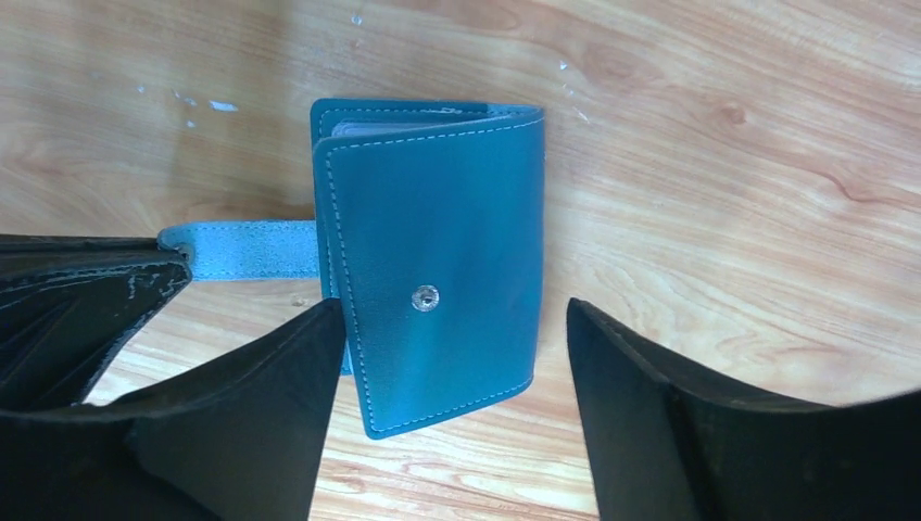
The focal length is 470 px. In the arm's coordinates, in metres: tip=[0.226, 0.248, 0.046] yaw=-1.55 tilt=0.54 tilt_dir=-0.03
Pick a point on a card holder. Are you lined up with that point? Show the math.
Card holder: pixel (420, 246)
Spot straight below the gripper: (437, 314)
Offset right in the image ≈ -0.004 m
Offset up in the image ≈ 0.024 m
Image right, in the arm's axes = (cos(yaw), sin(yaw)) = (cos(-1.55), sin(-1.55)) = (0.021, -1.000)
Image up, in the arm's axes = (-sin(yaw), cos(yaw)) = (1.000, 0.021)
Move = offset right * image right + offset up * image up = -0.004 * (0.021, -1.000) + 0.024 * (1.000, 0.021) = (0.024, 0.005) m
Goal = tip + move = (0.226, 0.248) + (0.024, 0.005) = (0.250, 0.253) m
Length of the move = sqrt(0.024^2 + 0.005^2) = 0.025 m
Lined up (within 0.02 m)? 0.025 >= 0.02, so no
